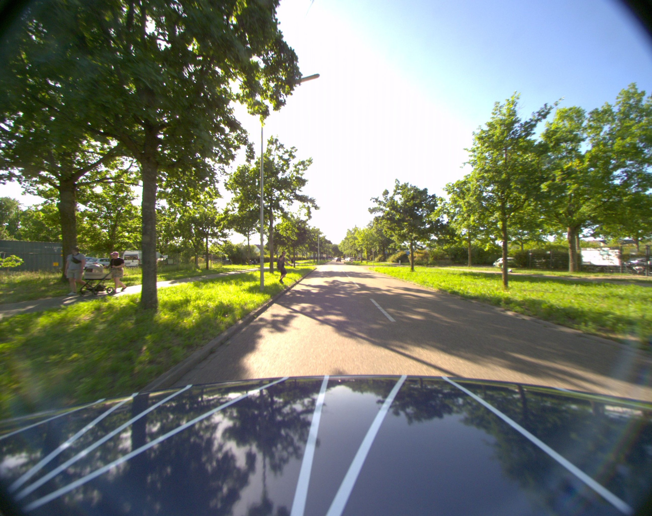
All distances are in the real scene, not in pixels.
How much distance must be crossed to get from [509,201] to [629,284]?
918 cm

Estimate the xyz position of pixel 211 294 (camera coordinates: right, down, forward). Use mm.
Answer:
(-4776, 1418, 9469)

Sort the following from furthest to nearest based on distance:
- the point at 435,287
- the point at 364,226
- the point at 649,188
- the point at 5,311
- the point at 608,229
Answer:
the point at 364,226 > the point at 608,229 > the point at 649,188 > the point at 435,287 > the point at 5,311

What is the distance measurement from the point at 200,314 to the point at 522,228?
12118 mm

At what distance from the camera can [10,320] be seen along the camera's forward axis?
224 inches

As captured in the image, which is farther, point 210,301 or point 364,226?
point 364,226

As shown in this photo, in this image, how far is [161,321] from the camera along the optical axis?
18.1 ft

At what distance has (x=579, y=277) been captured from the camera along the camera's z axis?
1639 cm

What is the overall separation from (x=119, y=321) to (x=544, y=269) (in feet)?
111

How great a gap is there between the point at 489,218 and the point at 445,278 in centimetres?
668

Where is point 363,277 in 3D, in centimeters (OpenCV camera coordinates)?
(313, 149, 2006)

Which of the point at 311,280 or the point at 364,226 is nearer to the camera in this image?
the point at 311,280

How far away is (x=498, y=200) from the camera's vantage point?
10.5 m

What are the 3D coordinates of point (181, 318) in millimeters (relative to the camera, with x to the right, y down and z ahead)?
(-3665, 1455, 5756)

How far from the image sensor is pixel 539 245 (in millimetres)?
42886

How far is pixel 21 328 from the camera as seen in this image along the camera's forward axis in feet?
15.4

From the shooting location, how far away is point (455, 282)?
1530 centimetres

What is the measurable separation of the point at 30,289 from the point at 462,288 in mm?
19501

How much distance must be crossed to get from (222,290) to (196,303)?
1.91 m

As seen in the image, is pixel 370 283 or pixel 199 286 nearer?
pixel 199 286

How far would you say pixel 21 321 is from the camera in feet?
17.4

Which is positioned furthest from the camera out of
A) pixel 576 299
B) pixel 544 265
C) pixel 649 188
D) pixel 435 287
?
pixel 544 265

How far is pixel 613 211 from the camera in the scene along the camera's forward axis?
15172mm
